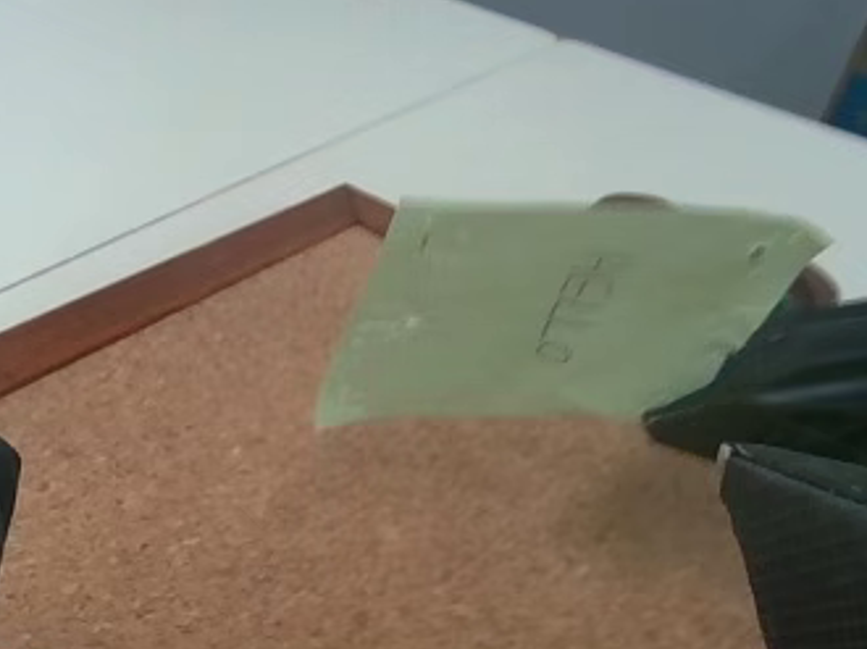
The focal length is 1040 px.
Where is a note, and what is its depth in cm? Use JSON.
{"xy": [574, 306], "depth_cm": 17.6}
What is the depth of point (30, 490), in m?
0.204
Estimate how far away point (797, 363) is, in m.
0.177
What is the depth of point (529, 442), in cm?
24.4
